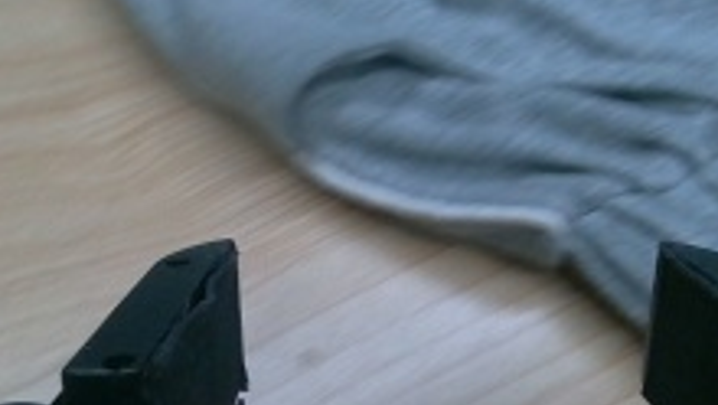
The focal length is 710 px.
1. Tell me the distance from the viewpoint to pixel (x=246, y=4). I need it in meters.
Approx. 0.185 m.
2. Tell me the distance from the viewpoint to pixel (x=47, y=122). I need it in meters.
Approx. 0.169 m.
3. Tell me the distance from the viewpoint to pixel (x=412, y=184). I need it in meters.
Approx. 0.154 m.
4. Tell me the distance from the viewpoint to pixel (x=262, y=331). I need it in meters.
Approx. 0.138 m.
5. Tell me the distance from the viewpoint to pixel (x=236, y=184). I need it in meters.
Approx. 0.160 m.
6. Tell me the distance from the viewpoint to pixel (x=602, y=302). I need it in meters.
Approx. 0.144 m.
